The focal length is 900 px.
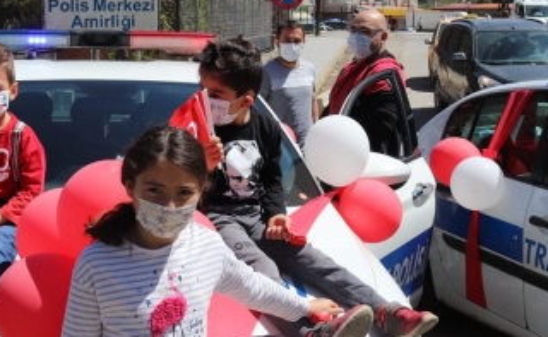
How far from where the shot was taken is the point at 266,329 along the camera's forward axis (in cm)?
279

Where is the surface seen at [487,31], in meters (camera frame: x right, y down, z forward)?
(3.47, -2.25, 15.35)

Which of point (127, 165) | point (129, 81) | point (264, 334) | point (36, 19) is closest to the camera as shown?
point (127, 165)

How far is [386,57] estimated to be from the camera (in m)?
6.14

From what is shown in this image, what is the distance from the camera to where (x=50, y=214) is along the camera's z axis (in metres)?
2.74

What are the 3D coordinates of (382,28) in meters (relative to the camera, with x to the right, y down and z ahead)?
(0.71, -0.93, 6.14)

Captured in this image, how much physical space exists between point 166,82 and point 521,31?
1230cm

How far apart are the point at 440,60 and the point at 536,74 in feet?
9.07

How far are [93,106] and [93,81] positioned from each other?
0.15m

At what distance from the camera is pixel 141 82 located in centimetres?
419

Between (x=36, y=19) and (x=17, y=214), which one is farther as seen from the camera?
(x=36, y=19)

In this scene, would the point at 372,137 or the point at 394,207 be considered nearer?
the point at 394,207

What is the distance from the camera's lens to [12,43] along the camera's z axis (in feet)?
16.7

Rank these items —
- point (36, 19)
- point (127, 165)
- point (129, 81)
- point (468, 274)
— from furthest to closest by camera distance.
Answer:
point (36, 19), point (468, 274), point (129, 81), point (127, 165)

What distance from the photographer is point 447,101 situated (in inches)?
630

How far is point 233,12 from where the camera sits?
27.0 metres

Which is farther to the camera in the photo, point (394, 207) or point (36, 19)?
point (36, 19)

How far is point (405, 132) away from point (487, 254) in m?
1.06

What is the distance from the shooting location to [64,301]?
2.40 m

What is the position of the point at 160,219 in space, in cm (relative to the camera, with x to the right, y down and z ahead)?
(-28, 12, 218)

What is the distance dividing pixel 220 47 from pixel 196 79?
3.10 feet

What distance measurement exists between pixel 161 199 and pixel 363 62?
416cm

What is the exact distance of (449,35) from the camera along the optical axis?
16580 millimetres
